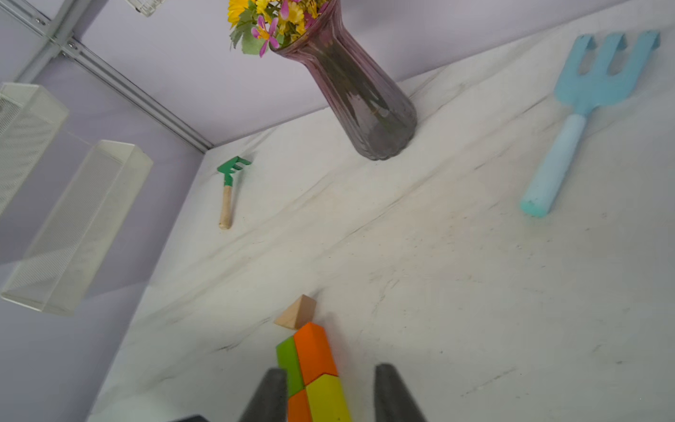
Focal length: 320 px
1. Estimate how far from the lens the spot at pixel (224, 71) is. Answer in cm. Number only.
66.2
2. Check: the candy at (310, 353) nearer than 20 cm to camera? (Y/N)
N
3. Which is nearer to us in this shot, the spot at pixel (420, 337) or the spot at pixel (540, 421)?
spot at pixel (540, 421)
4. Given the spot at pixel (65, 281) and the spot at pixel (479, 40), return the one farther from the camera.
spot at pixel (65, 281)
